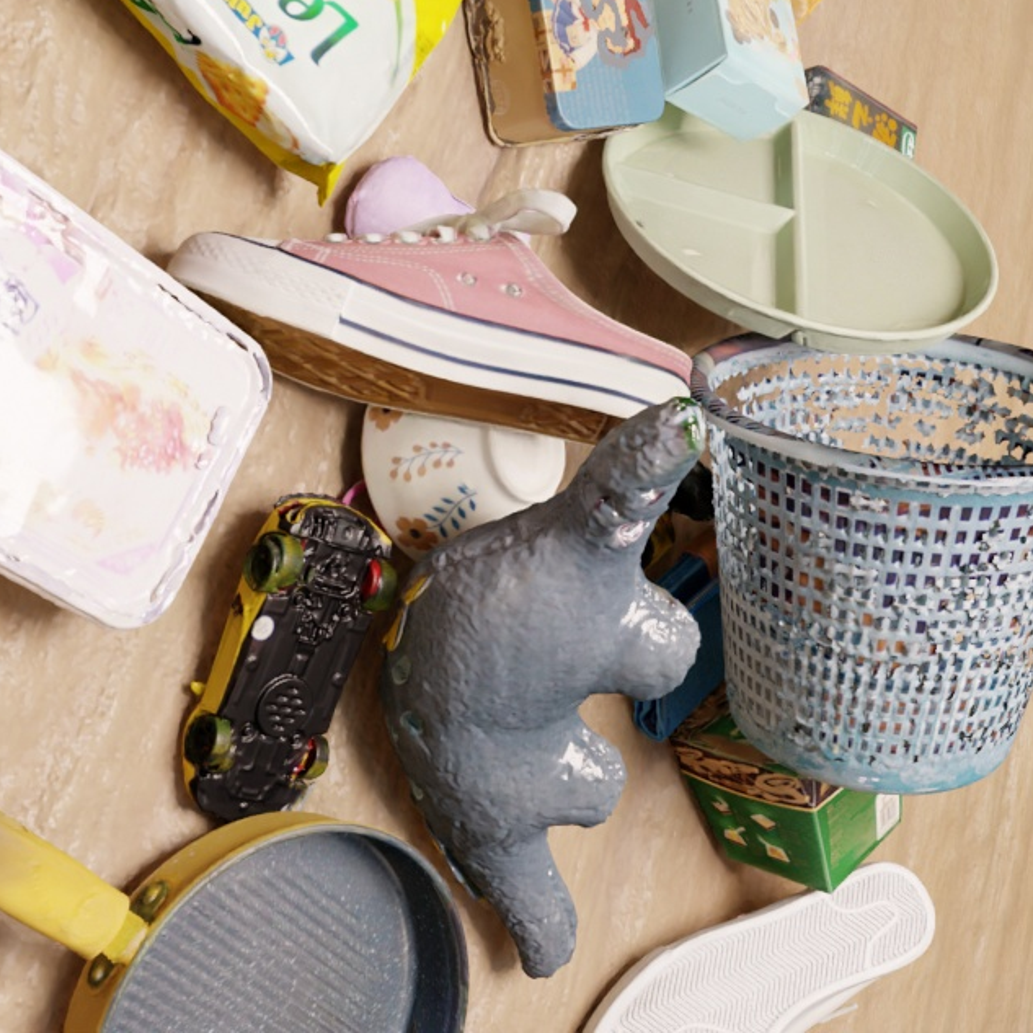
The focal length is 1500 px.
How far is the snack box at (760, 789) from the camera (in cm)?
89.0
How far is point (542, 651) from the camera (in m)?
0.66
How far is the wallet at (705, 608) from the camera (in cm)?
87.6
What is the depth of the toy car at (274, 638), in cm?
68.2
